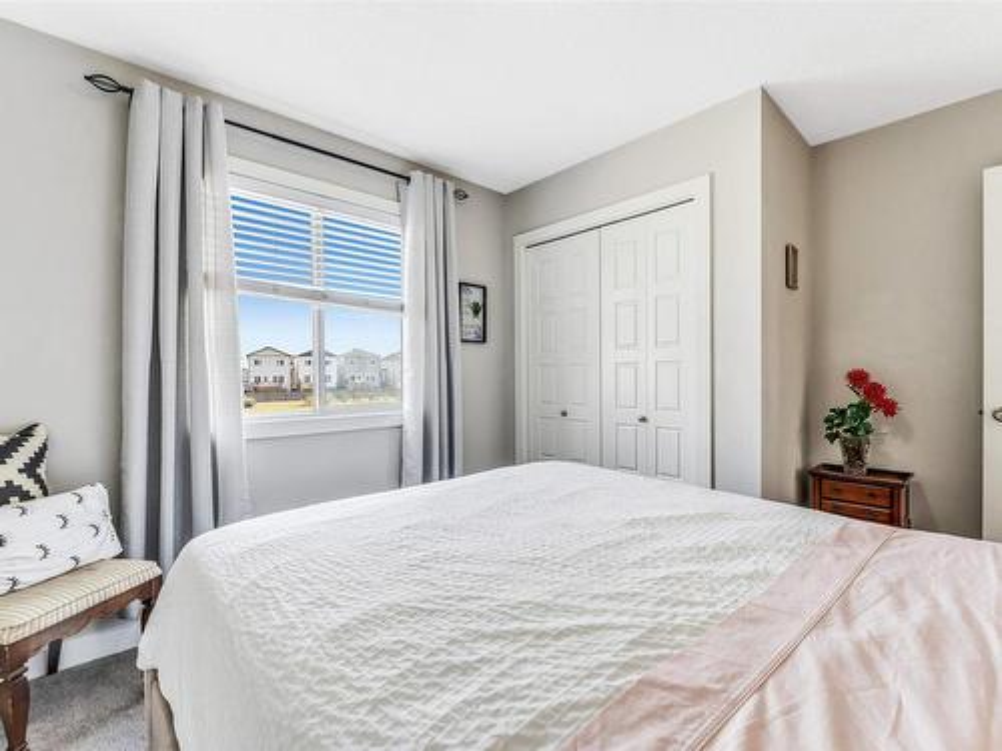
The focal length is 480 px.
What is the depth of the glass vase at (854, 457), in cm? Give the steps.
Edge pixels: (854, 435), (854, 475)
Physical size ≈ 21.5 cm
Apparent size = 475 - 435 = 40 px
Depth = focal length · physical size / apparent size = 480 · 21.5 / 40 = 258.0 cm
